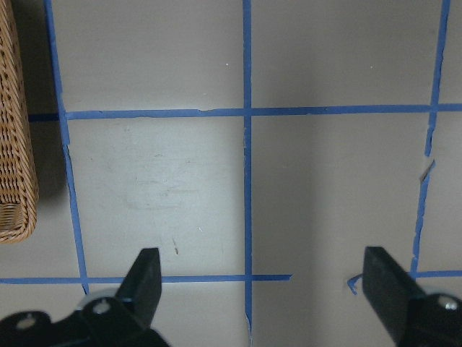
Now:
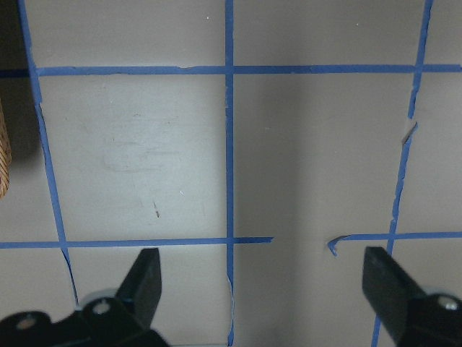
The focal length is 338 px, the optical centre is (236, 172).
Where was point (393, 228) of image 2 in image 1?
[414, 265]
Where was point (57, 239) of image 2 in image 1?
[78, 275]
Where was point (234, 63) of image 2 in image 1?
[252, 106]
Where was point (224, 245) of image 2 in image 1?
[242, 282]
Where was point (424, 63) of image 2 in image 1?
[439, 102]
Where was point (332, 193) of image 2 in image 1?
[350, 230]
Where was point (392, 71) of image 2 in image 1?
[407, 110]
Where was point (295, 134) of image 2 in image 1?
[312, 173]
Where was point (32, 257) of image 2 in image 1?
[53, 293]
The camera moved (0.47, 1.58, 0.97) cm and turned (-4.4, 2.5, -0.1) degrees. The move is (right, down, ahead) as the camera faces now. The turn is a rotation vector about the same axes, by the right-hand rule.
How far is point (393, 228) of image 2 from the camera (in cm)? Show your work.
Match in image 1: (414, 265)
Lens distortion: small
Without the rotation = (414, 265) rotated by (4.4, -2.5, 0.1) degrees = (393, 236)
Shift in y = 236 − 228 = 8 px, too small to triangulate
Depth by eye ≈ 49.6 cm
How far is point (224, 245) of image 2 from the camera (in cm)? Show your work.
Match in image 1: (242, 282)
Lens distortion: small
Without the rotation = (242, 282) rotated by (4.4, -2.5, 0.1) degrees = (227, 254)
Shift in y = 254 − 245 = 9 px, too small to triangulate
Depth by eye ≈ 49.4 cm
